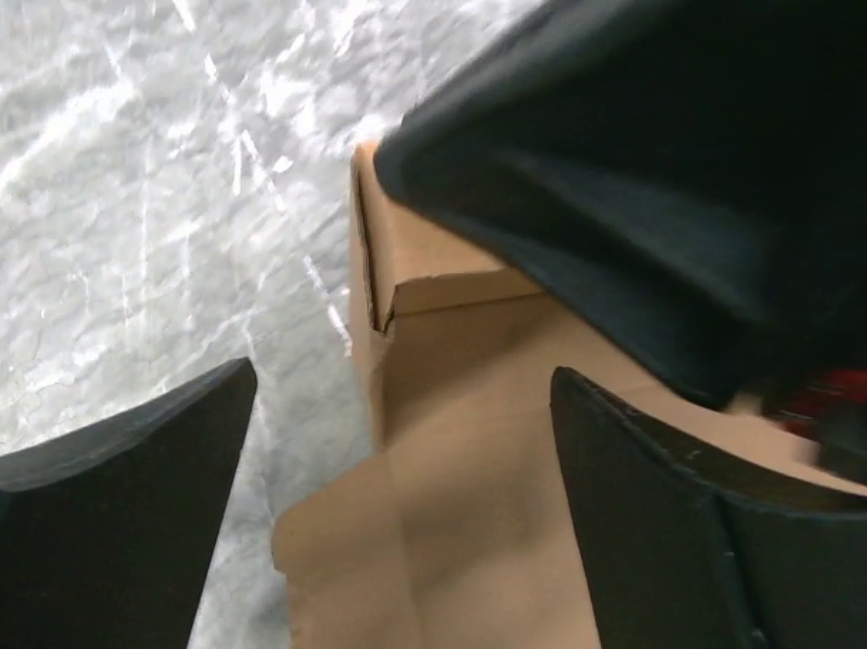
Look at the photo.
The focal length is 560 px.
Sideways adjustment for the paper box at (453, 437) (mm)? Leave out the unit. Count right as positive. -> 17
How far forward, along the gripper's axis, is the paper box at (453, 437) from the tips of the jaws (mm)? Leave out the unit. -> 14
